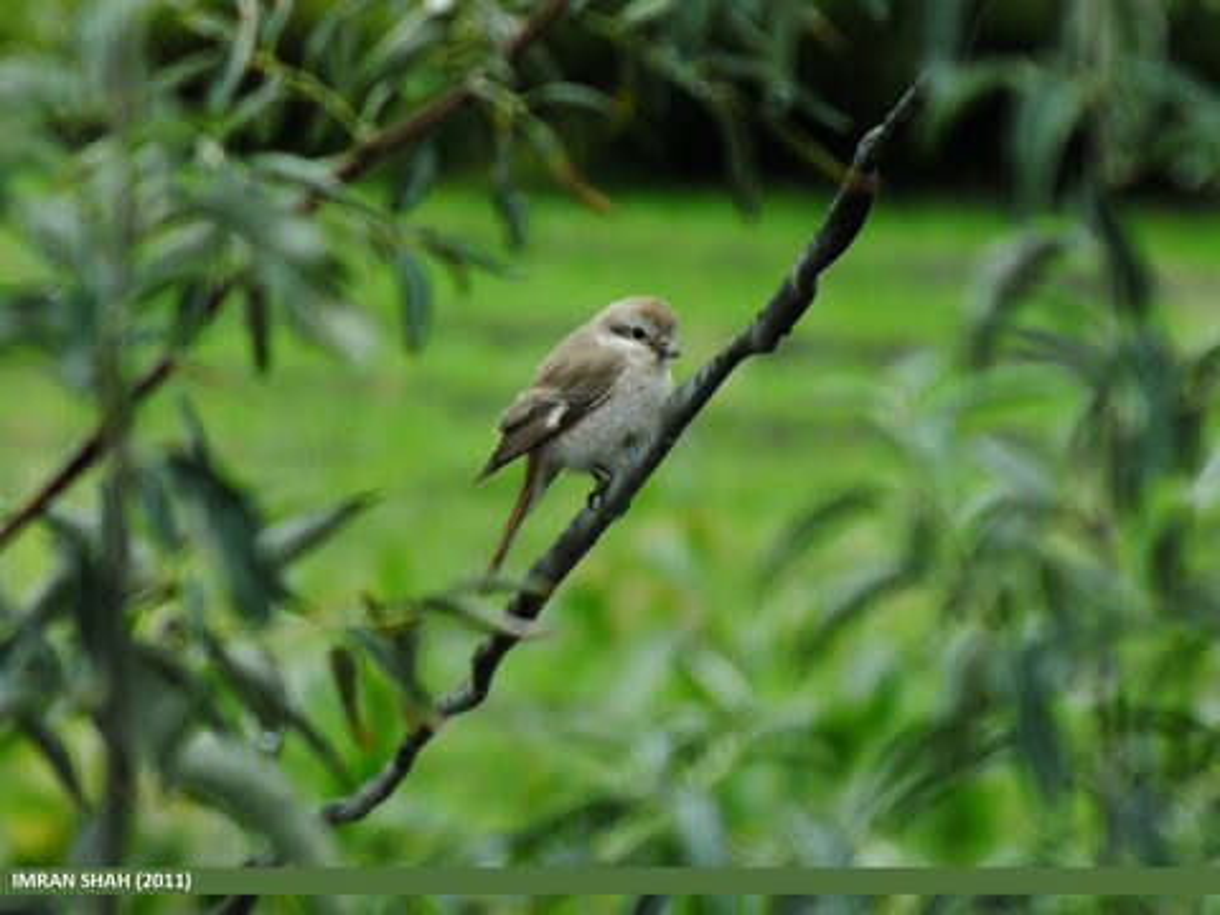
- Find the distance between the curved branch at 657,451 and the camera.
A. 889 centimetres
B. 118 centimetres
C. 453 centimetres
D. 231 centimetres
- B
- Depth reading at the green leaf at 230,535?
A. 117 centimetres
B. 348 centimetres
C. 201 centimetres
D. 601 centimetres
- A
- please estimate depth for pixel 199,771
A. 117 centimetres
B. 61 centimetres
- A
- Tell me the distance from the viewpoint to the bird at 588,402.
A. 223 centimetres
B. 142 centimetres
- B
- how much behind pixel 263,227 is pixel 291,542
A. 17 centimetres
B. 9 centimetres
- A
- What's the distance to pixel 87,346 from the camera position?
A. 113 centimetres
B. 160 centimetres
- A
